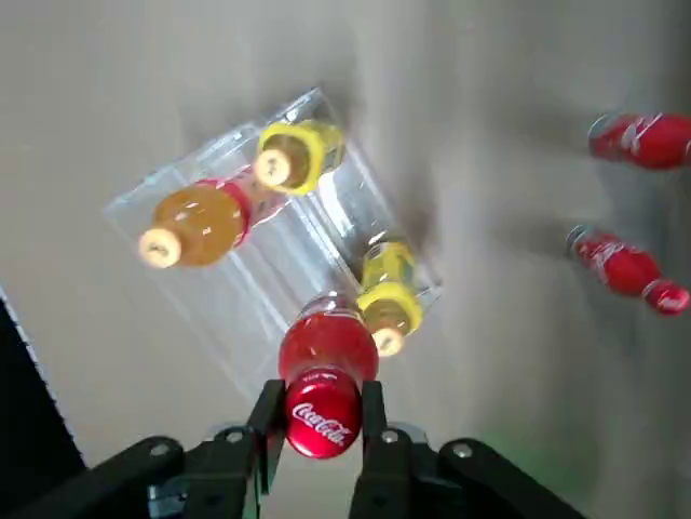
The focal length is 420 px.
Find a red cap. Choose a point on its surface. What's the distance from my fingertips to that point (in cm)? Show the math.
Where the fingertips would meet: pixel (325, 401), depth ≈ 15.6 cm
Red cap: pixel (321, 412), depth ≈ 13.3 cm
Forward = object depth - fingertip depth = 13.3 - 15.6 = -2.3 cm
Right of the fingertips ≈ 0.0 cm
Down from the fingertips ≈ -0.4 cm
Total distance = √(forward² + right² + down²) = √((-2.3)² + 0.0² + (-0.4)²) = 2.3 cm
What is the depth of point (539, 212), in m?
0.54
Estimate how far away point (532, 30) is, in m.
0.47
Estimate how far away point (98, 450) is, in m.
0.79
